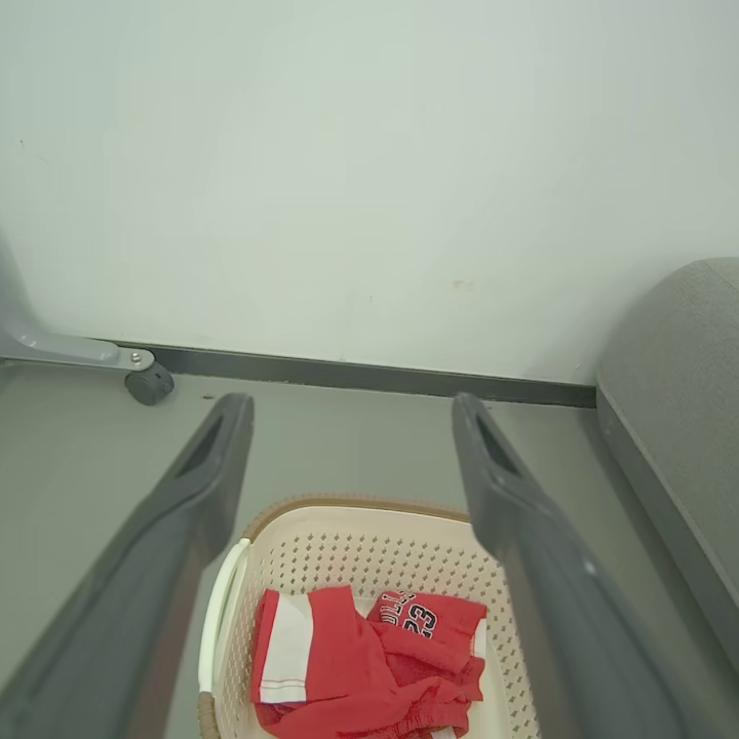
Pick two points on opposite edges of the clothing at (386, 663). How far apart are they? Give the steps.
Physical size ≈ 21.9 cm
Opposite edges: (253, 663), (482, 663)
Size in the image = 482 - 253 = 229 px
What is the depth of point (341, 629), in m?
0.460
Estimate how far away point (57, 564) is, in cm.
49.3
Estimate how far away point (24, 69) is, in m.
0.500
